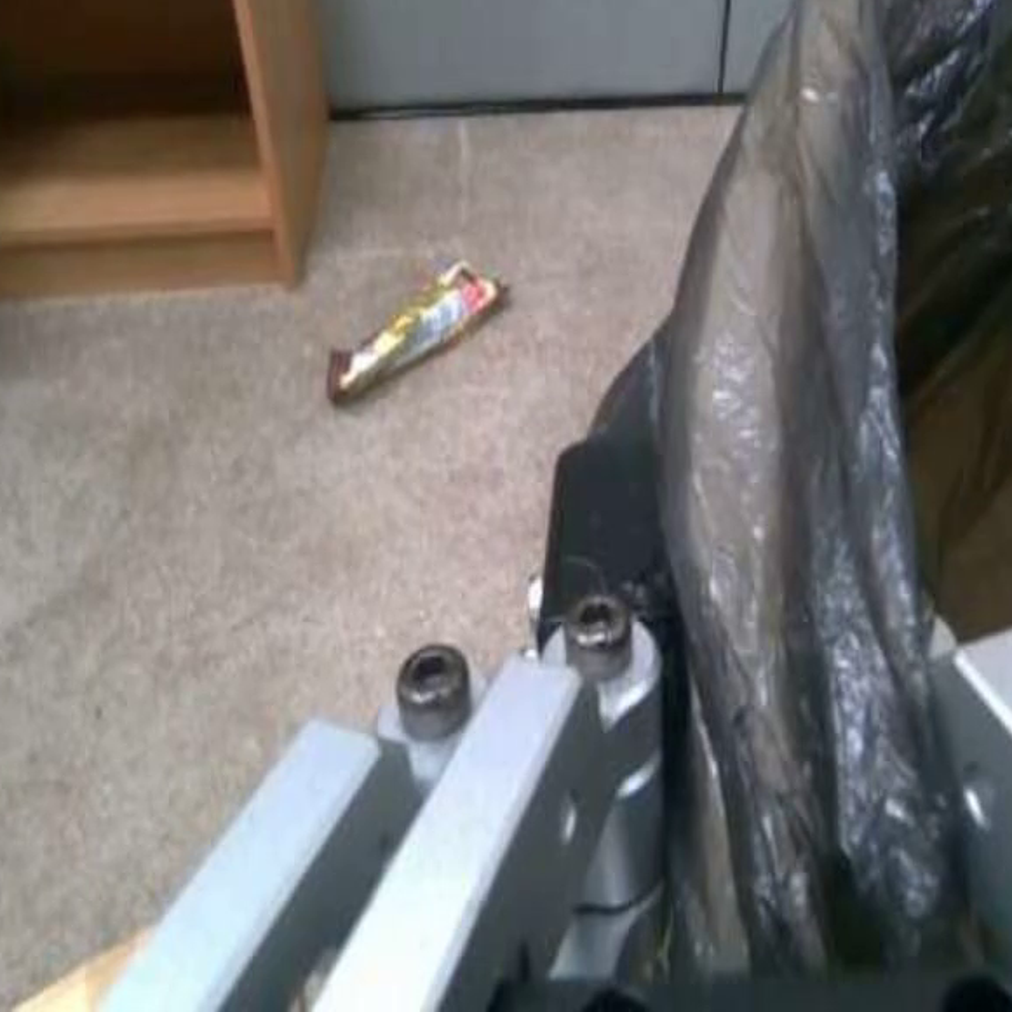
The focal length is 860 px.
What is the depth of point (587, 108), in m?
1.214
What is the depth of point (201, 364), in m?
0.846
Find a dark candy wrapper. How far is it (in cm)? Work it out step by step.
Location: (417, 330)
Opposite edges: (327, 396), (489, 277)
Size in pixels = √((489 - 327)² + (396 - 277)²) = 201 px
Real size ≈ 19.3 cm
Depth = focal length · real size / size in pixels = 860 · 19.3 / 201 = 82.6 cm
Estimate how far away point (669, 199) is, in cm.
106.7
